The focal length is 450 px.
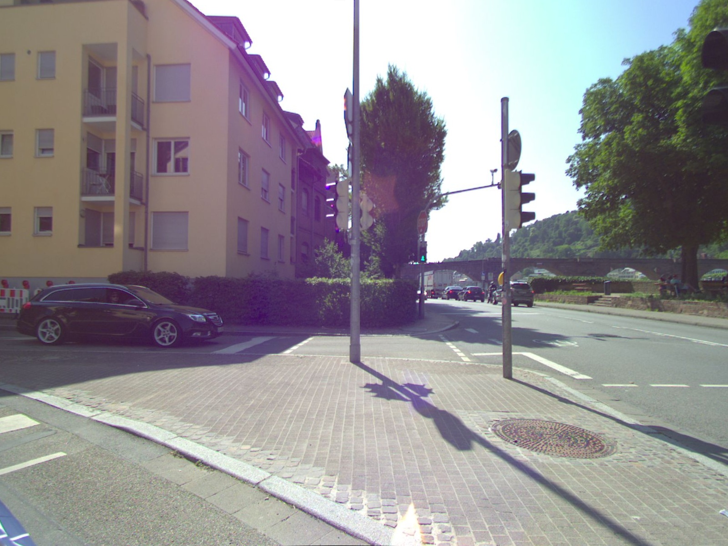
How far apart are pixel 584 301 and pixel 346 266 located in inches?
767

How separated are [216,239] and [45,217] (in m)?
6.12

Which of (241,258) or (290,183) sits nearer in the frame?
(241,258)

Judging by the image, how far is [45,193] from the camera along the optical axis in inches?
623

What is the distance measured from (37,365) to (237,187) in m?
11.8

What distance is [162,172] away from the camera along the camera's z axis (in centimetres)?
2032

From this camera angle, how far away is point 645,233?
30.3 metres

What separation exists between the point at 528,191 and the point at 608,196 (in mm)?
25096

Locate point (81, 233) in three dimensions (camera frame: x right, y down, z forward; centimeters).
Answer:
(-1017, -137, 1586)

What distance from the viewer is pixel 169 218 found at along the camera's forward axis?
17.0 metres

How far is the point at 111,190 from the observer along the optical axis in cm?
1580

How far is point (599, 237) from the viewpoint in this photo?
35.9 m

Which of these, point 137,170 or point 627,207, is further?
point 627,207

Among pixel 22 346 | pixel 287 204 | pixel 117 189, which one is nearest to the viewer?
pixel 22 346

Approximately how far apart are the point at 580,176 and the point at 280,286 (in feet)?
82.3

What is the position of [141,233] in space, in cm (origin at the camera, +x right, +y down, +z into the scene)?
(-849, -146, 1693)

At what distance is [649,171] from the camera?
2584 cm

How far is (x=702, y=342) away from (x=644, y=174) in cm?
2219

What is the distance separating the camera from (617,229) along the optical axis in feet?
106

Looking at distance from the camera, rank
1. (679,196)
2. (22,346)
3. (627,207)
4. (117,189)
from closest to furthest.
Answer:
1. (22,346)
2. (117,189)
3. (679,196)
4. (627,207)

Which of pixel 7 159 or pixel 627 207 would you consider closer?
pixel 7 159

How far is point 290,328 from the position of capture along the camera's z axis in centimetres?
1511

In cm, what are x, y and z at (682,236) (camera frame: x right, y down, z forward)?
(1899, -211, 2808)
